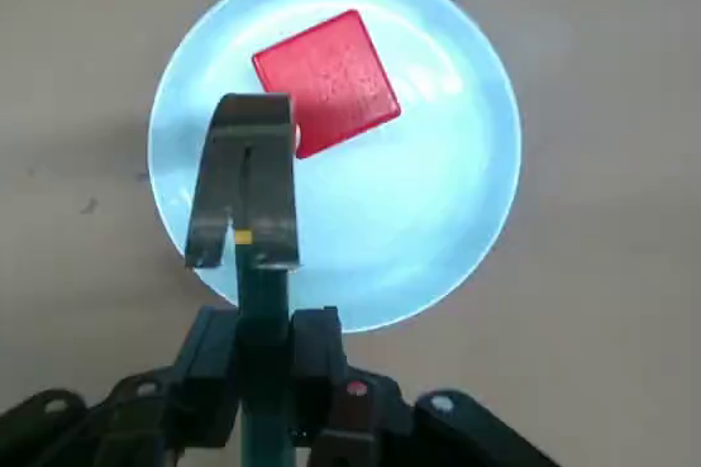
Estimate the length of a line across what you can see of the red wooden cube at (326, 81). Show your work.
True size ≈ 5.0 cm
Endpoints: (303, 32), (352, 137)
Size in pixels = sqrt((352 - 303)^2 + (137 - 32)^2) = 116 px
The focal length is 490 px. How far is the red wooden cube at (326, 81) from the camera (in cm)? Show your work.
Depth = focal length * true size / size in pixels = 490 * 5.0 / 116 = 21.1 cm
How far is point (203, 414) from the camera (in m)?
0.105
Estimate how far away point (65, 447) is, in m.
0.088
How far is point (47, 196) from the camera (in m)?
0.269
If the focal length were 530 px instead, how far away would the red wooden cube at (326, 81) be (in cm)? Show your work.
Depth = focal length * true size / size in pixels = 530 * 5.0 / 116 = 22.8 cm
